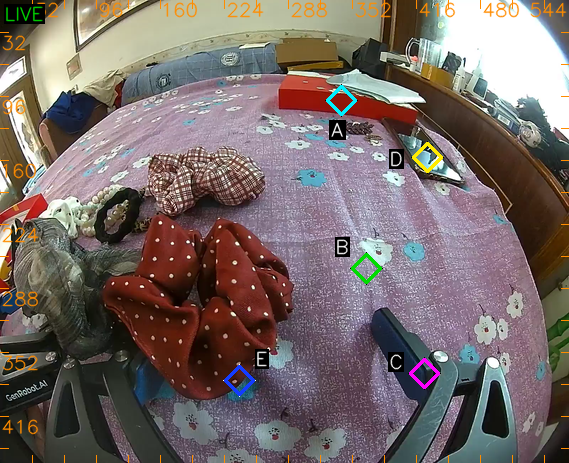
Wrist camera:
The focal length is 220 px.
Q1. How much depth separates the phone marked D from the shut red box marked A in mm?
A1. 63

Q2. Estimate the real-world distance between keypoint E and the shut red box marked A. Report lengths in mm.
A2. 362

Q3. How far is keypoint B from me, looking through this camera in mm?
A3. 131

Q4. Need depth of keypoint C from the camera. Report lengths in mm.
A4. 55

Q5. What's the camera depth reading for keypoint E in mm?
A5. 68

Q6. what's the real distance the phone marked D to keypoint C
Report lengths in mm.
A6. 259

